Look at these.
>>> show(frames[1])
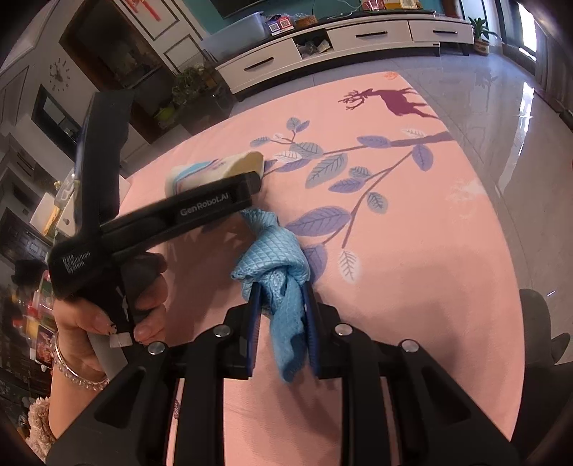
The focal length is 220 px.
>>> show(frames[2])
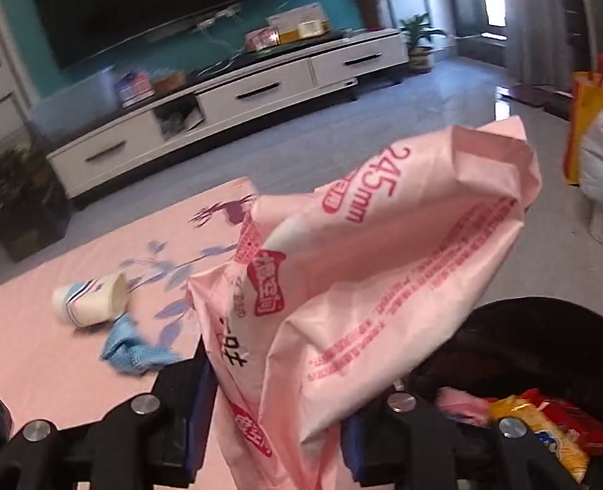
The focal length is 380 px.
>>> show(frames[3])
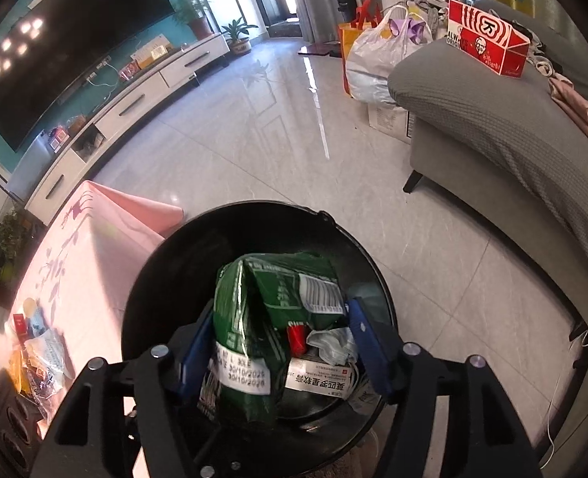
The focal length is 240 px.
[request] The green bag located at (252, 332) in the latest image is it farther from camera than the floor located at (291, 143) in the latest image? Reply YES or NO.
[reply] NO
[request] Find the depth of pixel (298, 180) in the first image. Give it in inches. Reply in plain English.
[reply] As far as I can tell, pixel (298, 180) in the first image is 7.6 inches from the camera.
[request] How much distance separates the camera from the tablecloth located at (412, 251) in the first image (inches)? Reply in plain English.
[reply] The camera sees the tablecloth located at (412, 251) in the first image at a depth of 4.8 inches.
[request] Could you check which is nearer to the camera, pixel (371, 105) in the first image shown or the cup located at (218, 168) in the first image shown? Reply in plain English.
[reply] Depth-wise, of pixel (371, 105) in the first image shown and the cup located at (218, 168) in the first image shown, the nearer is the cup located at (218, 168) in the first image shown.
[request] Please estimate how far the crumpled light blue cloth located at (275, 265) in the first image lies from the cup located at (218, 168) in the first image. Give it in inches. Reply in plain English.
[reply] The distance separating the crumpled light blue cloth located at (275, 265) in the first image and the cup located at (218, 168) in the first image is roughly 4.2 inches.
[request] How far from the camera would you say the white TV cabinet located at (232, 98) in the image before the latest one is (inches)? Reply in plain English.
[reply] Measured from the camera, the white TV cabinet located at (232, 98) in the image before the latest one is 73.6 inches away.
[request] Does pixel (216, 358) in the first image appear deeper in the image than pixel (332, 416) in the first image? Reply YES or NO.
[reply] NO
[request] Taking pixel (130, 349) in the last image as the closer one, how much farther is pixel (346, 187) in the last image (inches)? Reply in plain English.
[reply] Pixel (346, 187) in the last image sits deeper in the scene than pixel (130, 349) in the last image, by 22.9 inches.
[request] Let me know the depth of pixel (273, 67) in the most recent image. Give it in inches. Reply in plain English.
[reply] The photo places pixel (273, 67) in the most recent image at a depth of 56.3 inches.
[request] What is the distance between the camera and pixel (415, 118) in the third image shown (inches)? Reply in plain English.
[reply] The range from the camera to pixel (415, 118) in the third image shown is 17.7 inches.
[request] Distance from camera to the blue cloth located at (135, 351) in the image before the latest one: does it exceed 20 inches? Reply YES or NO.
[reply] NO
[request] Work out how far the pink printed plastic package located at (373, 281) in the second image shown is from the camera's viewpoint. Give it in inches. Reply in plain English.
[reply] The distance between the lens and the pink printed plastic package located at (373, 281) in the second image shown is 3.1 inches.
